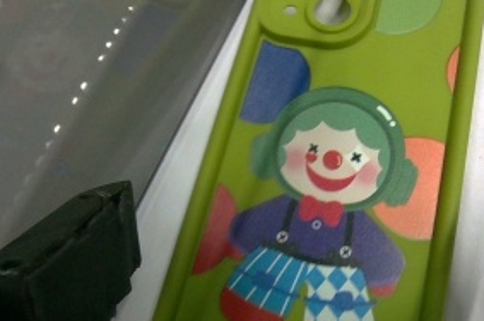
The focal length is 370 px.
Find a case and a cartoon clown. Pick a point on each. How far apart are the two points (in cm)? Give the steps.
Case: pixel (301, 299), depth ≈ 10.0 cm
Cartoon clown: pixel (322, 263), depth ≈ 10.2 cm
Offset across the image ≈ 1.1 cm
Depth offset = 10.2 - 10.0 = 0.2 cm
Total distance = √(offset across the image² + depth offset²) = √(1.1² + 0.2²) = 1.1 cm
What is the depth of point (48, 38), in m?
0.147
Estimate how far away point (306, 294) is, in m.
0.100
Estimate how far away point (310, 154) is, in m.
0.111
